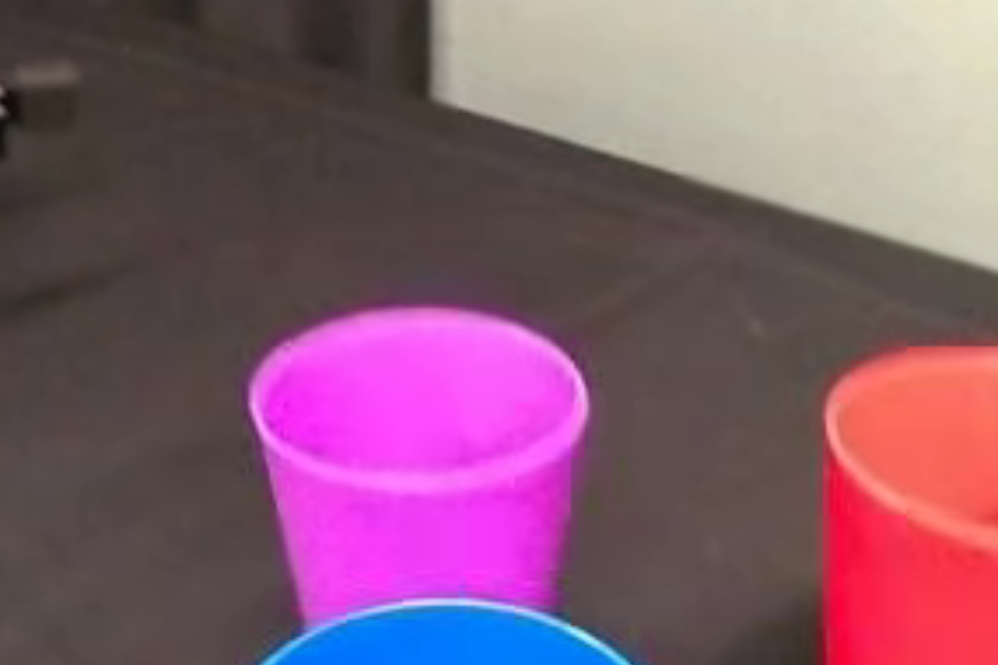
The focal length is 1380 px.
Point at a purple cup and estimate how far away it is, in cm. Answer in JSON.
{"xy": [421, 432], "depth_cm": 30.0}
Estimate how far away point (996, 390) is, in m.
0.27
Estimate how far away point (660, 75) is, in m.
0.91
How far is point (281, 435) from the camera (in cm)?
27.2
